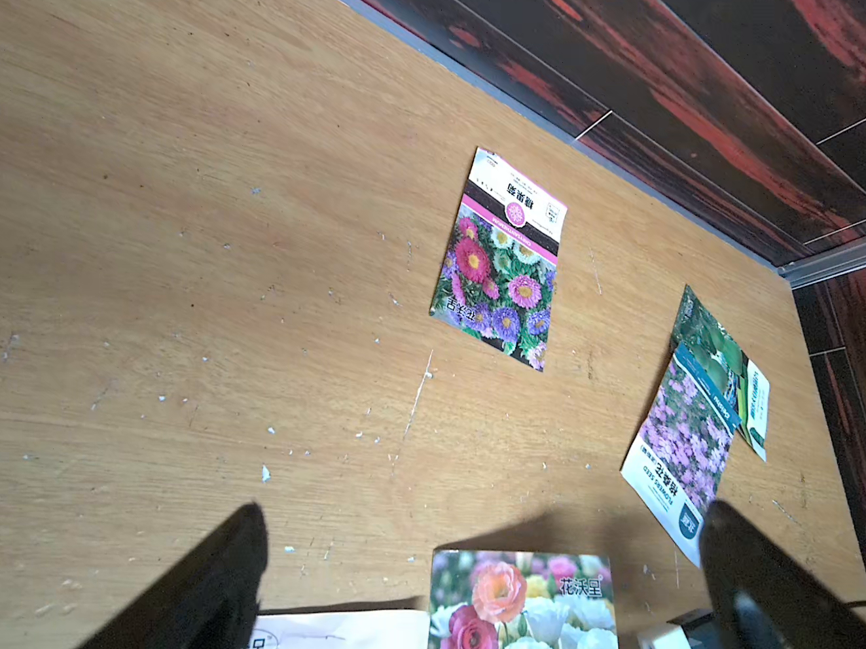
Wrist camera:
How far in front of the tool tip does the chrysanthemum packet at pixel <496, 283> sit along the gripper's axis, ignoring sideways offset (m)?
Estimated 0.271 metres.

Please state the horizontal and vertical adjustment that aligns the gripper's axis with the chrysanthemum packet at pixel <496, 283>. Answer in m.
Move 0.019 metres to the right and 0.089 metres down.

